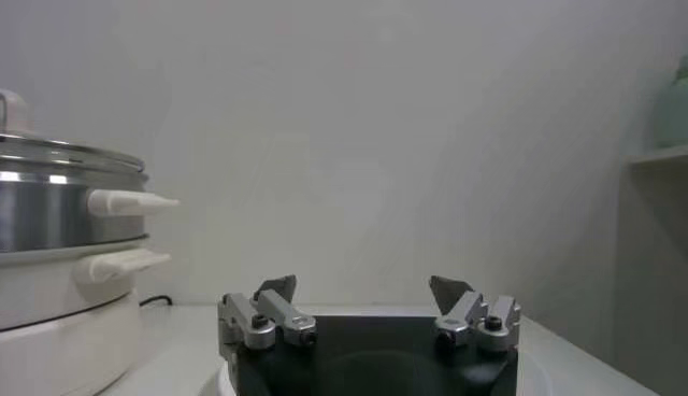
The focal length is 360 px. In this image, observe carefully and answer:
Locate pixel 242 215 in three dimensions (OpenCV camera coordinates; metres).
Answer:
(-0.202, 0.026, 0.682)

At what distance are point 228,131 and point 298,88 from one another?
0.514 ft

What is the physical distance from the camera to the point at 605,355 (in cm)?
69.6

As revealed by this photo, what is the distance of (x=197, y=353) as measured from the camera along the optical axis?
1.437 feet

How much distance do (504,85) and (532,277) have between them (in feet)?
1.234

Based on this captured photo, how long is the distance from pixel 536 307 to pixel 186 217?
70.1cm

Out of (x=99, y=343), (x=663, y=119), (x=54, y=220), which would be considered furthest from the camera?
(x=663, y=119)

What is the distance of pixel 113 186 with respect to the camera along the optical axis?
340 mm

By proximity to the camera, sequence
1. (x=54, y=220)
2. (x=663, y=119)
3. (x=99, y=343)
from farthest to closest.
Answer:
(x=663, y=119)
(x=99, y=343)
(x=54, y=220)

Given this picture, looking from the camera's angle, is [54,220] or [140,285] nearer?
[54,220]

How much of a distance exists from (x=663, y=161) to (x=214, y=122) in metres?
0.836

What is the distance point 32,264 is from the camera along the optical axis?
10.99 inches

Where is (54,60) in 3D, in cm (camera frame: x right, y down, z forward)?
(-55.8, -26.8, 67.2)

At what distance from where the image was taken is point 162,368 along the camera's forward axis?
15.49 inches

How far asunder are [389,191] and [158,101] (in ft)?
1.553

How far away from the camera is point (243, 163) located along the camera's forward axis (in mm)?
681

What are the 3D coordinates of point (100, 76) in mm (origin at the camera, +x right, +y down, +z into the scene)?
(-472, -238, 674)

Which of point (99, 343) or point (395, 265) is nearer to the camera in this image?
point (99, 343)

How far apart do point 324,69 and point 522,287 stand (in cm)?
57.2

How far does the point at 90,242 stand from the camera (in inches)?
12.41

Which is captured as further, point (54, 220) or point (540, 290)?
point (540, 290)

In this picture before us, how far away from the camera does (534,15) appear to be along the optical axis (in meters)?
0.685

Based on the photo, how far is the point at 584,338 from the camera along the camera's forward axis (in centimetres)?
69.5
